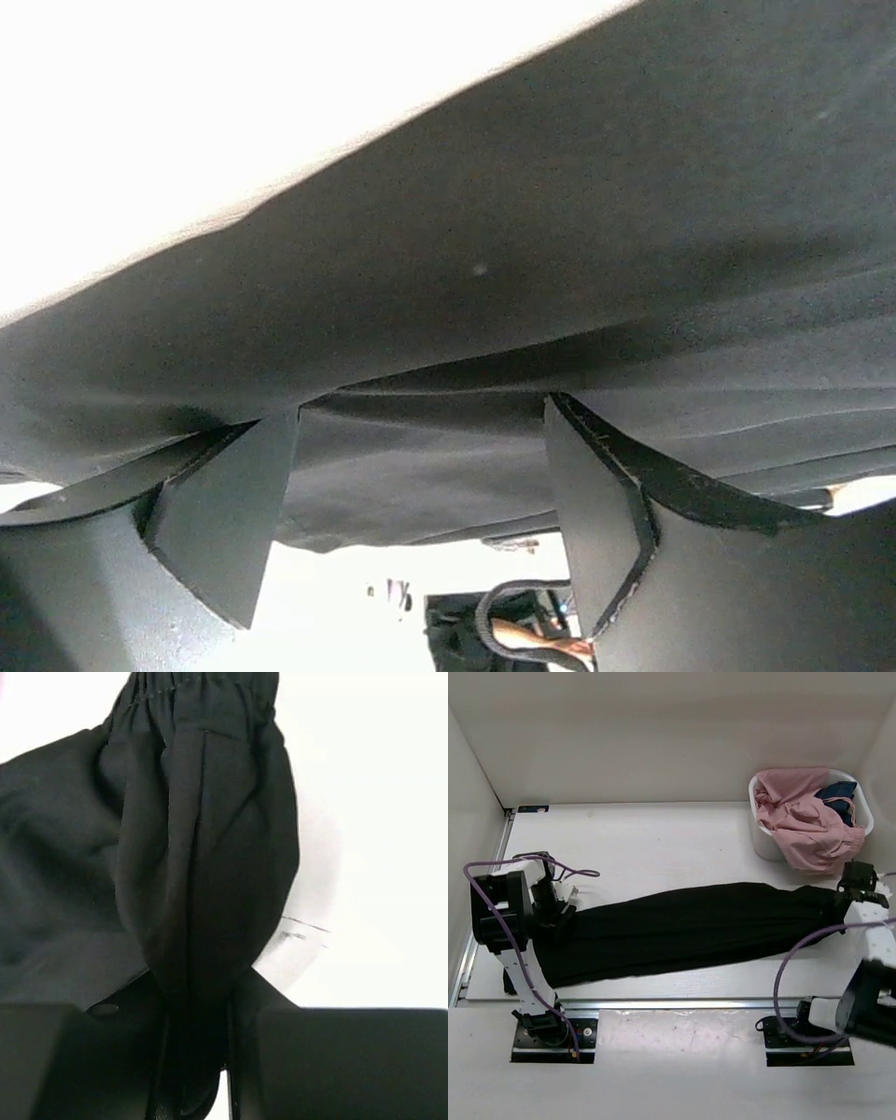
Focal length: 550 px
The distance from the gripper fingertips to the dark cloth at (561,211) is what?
0.079 m
